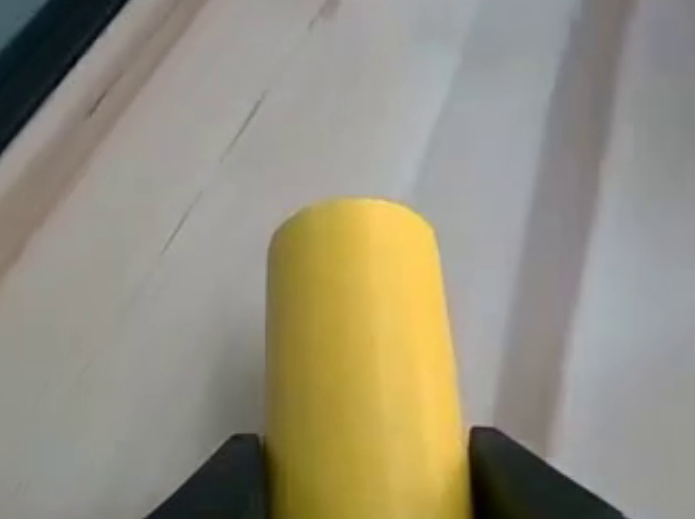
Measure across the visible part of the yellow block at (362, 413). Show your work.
Actual size ≈ 2.6 cm
Endpoints: (268, 415), (458, 412)
Apparent size = sqrt((458 - 268)^2 + (415 - 412)^2) = 190 px
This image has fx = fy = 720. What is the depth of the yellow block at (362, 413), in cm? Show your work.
Depth = focal length * actual size / apparent size = 720 * 2.6 / 190 = 9.9 cm
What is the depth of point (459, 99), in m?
0.192
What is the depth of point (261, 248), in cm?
16.3
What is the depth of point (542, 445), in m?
0.139
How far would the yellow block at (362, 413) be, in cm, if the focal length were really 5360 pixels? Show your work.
Depth = focal length * actual size / apparent size = 5360 * 2.6 / 190 = 73.3 cm
